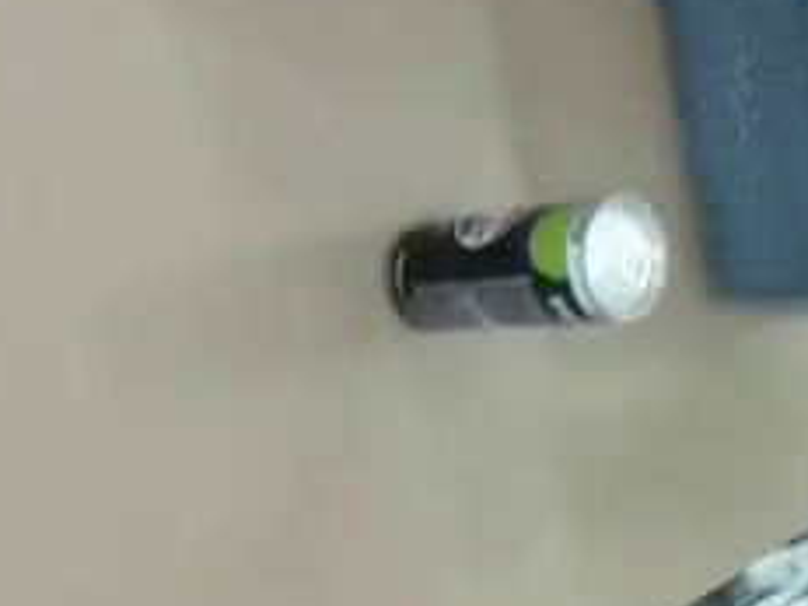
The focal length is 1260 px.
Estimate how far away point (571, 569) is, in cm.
74.0
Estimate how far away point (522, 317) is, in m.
0.578
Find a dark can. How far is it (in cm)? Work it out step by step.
Pixel: (571, 260)
Edges: (523, 210), (533, 325)
Span in the image = √((533 - 523)² + (325 - 210)²) = 115 px
Real span ≈ 5.2 cm
Distance from the camera = focal length × real span / span in the image = 1260 × 5.2 / 115 = 57.0 cm
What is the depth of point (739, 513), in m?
0.860
